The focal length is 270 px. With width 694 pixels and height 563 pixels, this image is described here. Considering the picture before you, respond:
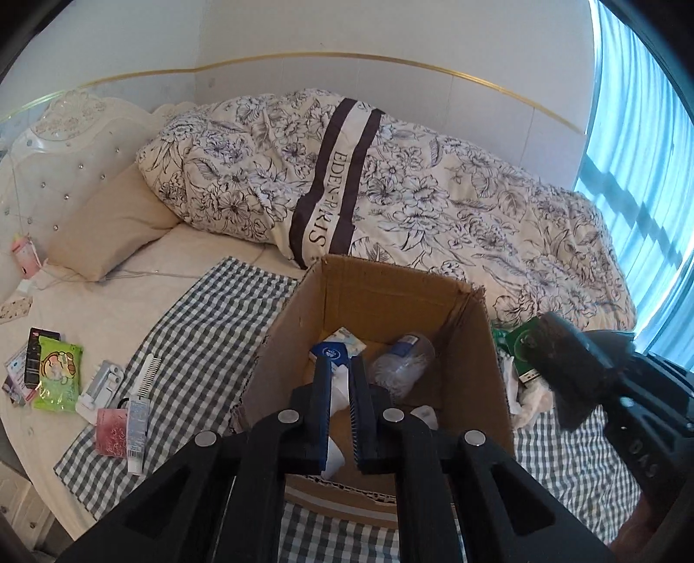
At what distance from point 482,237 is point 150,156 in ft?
3.037

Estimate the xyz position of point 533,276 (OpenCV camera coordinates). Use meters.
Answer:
(0.444, -0.045, 0.480)

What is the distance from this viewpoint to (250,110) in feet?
2.110

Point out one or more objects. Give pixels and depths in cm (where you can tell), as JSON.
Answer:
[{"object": "tube", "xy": [137, 427], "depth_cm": 25.1}, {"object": "blue-and-white pack", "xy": [336, 347], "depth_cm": 39.1}, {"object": "clear plastic bottle", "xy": [406, 362]}, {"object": "comb", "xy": [150, 375], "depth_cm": 32.3}, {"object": "checked cloth", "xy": [204, 329], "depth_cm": 40.2}, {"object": "flowered quilt", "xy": [391, 182], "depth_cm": 64.6}]

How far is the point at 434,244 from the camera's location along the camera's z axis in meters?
0.538

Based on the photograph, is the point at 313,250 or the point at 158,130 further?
the point at 158,130

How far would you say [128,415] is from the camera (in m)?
0.254

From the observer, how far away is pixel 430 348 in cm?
35.9

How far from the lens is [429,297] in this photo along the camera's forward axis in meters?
0.350

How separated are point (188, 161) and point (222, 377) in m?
0.554

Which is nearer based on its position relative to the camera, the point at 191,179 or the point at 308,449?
the point at 308,449

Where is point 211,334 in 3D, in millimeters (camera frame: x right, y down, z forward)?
(-203, 61, 400)

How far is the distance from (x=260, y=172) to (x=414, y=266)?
43.3 centimetres

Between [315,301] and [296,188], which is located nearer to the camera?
[315,301]

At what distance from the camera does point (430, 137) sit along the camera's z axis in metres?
0.663

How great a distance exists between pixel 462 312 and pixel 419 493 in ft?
1.120

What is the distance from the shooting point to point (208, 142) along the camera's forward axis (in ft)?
1.851

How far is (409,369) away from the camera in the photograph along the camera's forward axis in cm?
32.8
